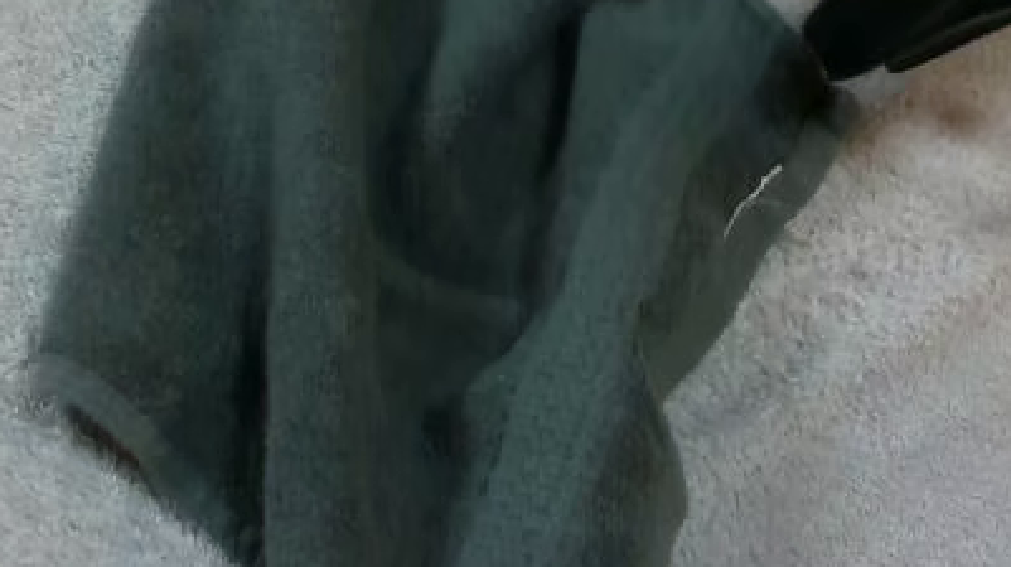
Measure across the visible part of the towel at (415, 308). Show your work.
Real span ≈ 15.4 cm
Endpoints: (89, 181), (658, 403)
Apparent span = √((658 - 89)² + (403 - 181)²) = 611 px
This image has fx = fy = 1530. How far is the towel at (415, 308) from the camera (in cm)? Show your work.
Distance from the camera = focal length × real span / apparent span = 1530 × 15.4 / 611 = 38.6 cm
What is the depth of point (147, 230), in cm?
37.5
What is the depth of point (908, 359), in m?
0.45
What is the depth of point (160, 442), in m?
0.36
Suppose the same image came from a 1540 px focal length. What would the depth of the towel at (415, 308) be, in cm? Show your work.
Distance from the camera = focal length × real span / apparent span = 1540 × 15.4 / 611 = 38.8 cm
